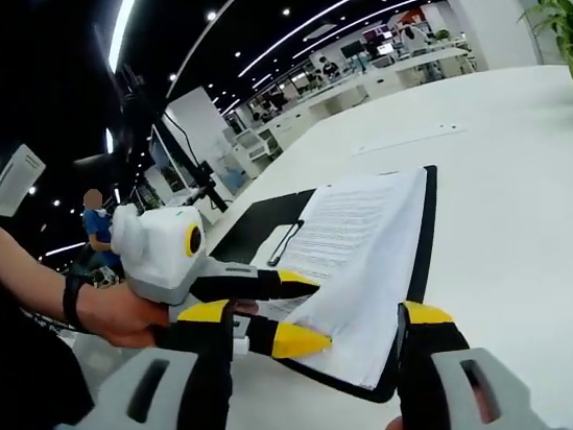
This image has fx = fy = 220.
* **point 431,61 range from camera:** 1.38 m
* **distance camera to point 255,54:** 4.38 m
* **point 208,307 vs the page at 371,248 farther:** The page at 371,248
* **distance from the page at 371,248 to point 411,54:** 4.51 m
